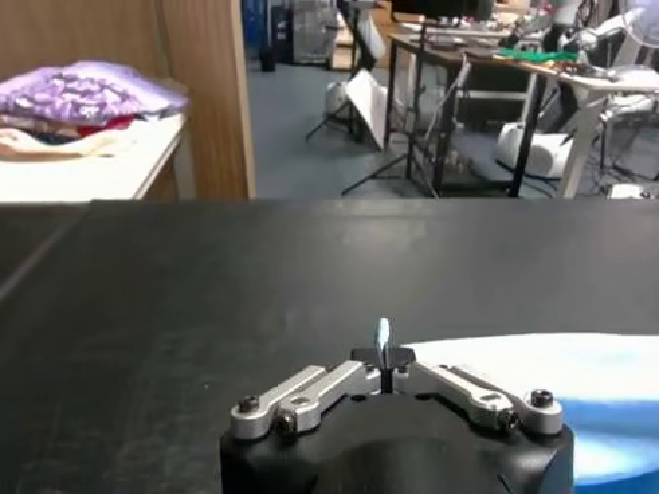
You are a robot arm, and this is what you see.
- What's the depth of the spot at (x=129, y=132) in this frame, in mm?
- Roughly 717 millimetres from the viewpoint.
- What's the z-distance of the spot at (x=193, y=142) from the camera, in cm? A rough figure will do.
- Roughly 111 centimetres from the viewpoint.
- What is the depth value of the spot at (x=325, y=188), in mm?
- About 2544 millimetres.
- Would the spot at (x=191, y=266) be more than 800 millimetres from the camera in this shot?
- No.
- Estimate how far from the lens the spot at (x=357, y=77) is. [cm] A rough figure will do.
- Approximately 312 centimetres.
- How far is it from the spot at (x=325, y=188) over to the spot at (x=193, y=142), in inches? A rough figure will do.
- I'd say 58 inches.
